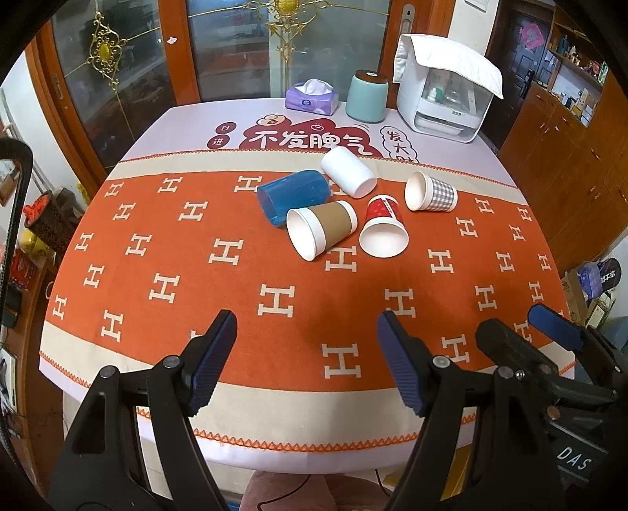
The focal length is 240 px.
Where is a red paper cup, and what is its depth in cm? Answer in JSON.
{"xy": [384, 236], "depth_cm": 34.6}
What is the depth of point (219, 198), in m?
0.42
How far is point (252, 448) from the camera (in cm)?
21.2
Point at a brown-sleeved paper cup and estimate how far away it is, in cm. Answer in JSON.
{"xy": [314, 228], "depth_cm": 31.2}
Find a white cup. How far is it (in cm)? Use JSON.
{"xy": [356, 180], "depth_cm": 39.4}
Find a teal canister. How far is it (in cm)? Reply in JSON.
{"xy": [367, 94], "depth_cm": 52.9}
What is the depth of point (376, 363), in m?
0.28
